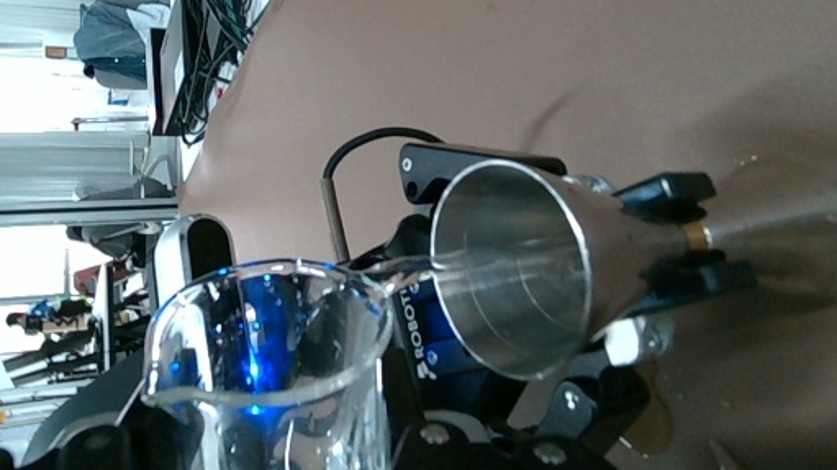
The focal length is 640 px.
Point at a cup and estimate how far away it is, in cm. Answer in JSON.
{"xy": [262, 362], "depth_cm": 14.2}
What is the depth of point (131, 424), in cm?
12.2
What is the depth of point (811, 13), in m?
0.213
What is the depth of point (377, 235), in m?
0.501
